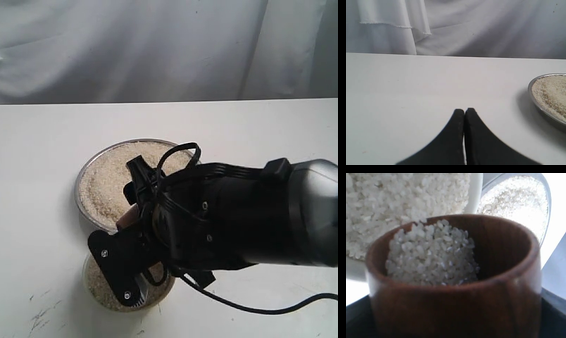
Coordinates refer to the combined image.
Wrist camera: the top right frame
Input: Is the steel plate near (537, 105) on the gripper's right or left side?
A) left
B) right
Output: B
Input: Camera distance of the steel plate near (537, 105)?
A) 363 mm
B) 236 mm
Output: A
